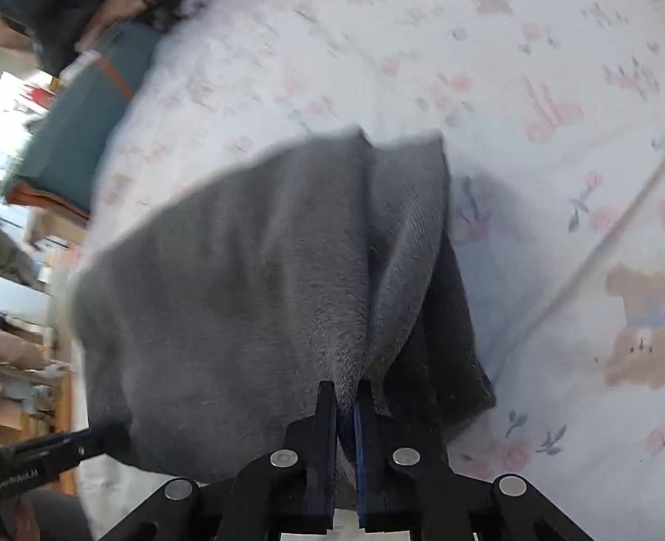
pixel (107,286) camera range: 9.3 in
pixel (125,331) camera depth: 8.8 in
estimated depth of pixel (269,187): 7.3 in
